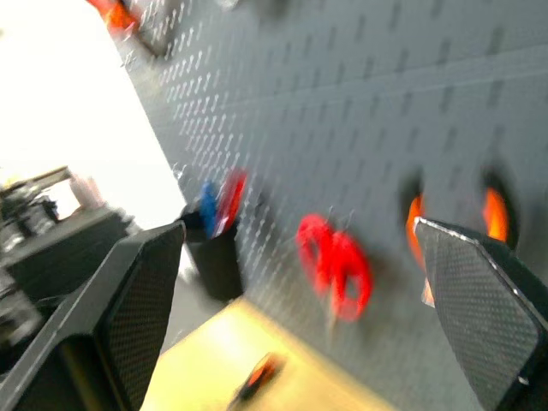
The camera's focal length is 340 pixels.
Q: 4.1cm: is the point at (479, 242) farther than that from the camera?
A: yes
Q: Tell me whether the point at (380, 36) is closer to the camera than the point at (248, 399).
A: yes
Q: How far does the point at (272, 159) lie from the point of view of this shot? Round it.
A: 38cm
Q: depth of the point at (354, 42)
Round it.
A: 23cm
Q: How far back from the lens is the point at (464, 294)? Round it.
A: 8cm
